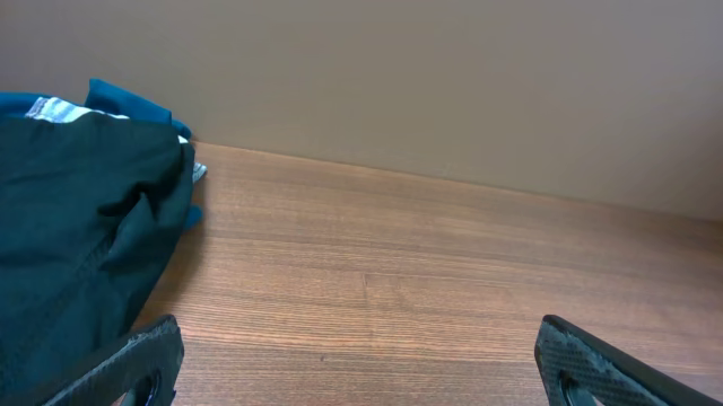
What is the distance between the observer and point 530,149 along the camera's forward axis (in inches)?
25.19

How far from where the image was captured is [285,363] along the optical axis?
279 millimetres

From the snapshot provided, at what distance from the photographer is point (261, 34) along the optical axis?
19.66 inches

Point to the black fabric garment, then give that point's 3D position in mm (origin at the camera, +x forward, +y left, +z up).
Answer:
(78, 214), at (263, 206, -8)

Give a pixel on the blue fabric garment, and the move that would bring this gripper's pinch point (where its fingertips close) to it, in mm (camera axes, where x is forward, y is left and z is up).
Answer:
(124, 100), offset (372, 305, 167)

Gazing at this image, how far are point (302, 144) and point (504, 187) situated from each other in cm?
37.9

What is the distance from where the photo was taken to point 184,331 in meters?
0.284

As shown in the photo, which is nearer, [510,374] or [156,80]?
[510,374]

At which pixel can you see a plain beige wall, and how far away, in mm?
[453, 78], 556 mm

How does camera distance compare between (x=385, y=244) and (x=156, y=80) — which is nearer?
(x=385, y=244)

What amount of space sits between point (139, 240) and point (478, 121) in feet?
1.676

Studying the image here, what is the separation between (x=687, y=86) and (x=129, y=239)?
0.805 meters

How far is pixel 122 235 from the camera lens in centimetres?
27.2

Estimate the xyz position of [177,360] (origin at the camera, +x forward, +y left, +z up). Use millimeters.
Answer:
(94, 48, -40)

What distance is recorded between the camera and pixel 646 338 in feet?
1.297

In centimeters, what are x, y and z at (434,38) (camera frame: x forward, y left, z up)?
(52.0, -10.2, 23.6)

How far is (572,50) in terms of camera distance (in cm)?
54.4

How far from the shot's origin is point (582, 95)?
58.8 cm

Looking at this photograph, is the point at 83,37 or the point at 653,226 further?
the point at 653,226

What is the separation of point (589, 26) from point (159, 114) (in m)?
0.616
